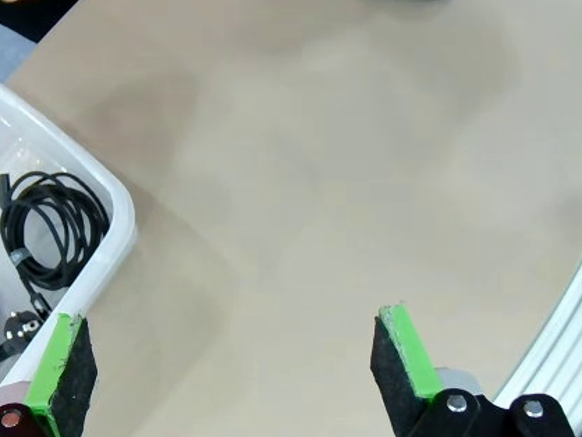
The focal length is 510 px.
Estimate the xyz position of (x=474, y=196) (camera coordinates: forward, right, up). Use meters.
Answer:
(0.474, 0.180, 0.019)

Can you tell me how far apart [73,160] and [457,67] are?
38.5cm

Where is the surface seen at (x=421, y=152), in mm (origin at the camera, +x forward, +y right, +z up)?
(479, 127, 63)

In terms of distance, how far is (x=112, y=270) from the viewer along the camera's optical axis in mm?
369

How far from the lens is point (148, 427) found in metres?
0.432

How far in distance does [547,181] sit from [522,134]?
0.055m

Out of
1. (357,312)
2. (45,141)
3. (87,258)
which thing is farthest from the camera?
(357,312)

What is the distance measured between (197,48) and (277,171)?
0.155m

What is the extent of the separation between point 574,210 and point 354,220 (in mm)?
241

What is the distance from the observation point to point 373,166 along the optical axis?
475 millimetres

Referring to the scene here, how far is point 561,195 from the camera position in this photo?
18.80 inches

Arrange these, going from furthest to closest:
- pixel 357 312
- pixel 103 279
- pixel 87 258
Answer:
pixel 357 312
pixel 87 258
pixel 103 279

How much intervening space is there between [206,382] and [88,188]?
0.210 meters

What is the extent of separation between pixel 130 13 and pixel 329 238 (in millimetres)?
317

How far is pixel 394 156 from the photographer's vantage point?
0.477 metres

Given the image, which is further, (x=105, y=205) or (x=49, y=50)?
(x=49, y=50)

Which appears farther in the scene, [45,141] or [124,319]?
[124,319]

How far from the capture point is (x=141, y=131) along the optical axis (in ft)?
1.554

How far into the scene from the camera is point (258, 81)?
1.590 feet

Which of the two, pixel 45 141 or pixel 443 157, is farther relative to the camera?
pixel 443 157

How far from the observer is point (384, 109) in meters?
0.484

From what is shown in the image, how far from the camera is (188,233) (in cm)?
46.1

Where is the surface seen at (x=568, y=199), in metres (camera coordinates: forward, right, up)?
(0.477, 0.293, 0.016)
